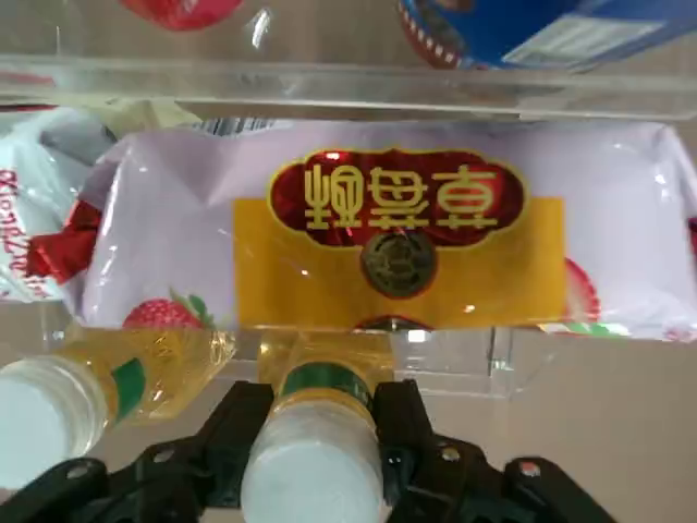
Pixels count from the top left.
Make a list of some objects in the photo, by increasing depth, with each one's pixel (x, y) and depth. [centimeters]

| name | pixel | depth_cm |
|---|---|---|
| blue container | [574, 35] | 6.5 |
| white red snack package | [555, 226] | 10.1 |
| white red snack package | [46, 158] | 11.5 |
| clear plastic tray | [333, 53] | 25.9 |

